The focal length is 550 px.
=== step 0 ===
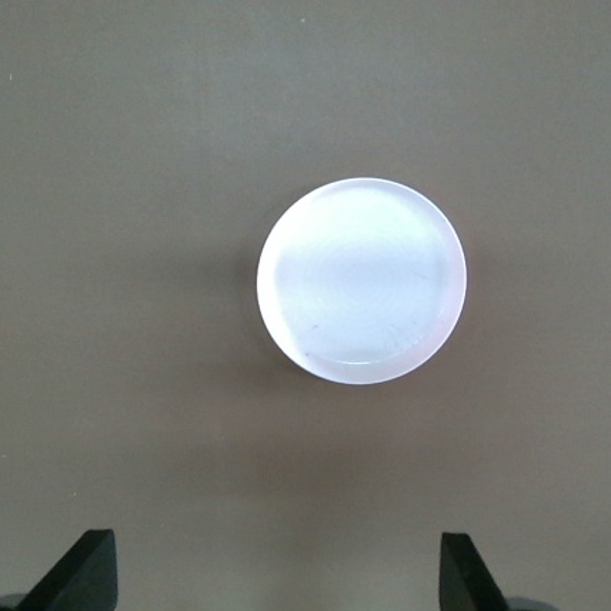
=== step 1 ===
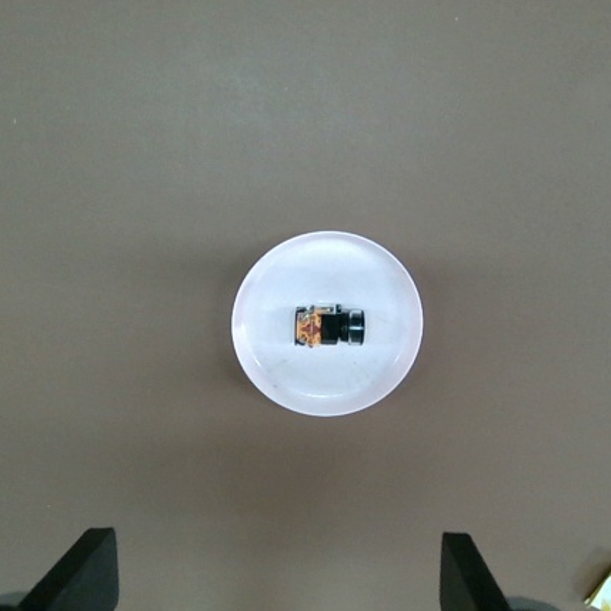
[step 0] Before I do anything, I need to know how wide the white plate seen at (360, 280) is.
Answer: about 18.4 centimetres
